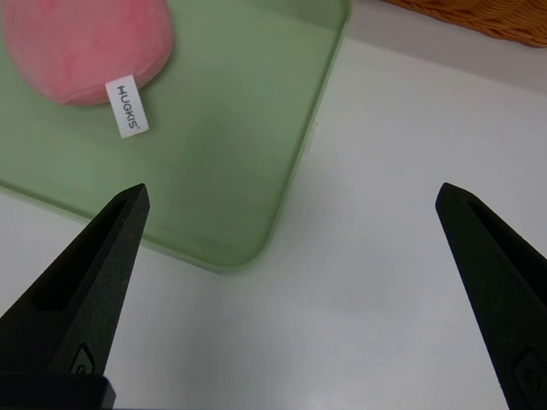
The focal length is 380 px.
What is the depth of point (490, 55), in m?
0.317
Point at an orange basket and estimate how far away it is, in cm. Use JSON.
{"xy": [533, 22], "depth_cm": 28.6}
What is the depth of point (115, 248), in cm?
9.1
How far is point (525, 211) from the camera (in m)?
0.291
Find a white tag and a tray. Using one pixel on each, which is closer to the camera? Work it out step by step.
White tag: pixel (122, 91), depth ≈ 26.3 cm
Tray: pixel (230, 98), depth ≈ 31.4 cm
Compare the depths: 26.3 < 31.4
Closer to the camera: white tag
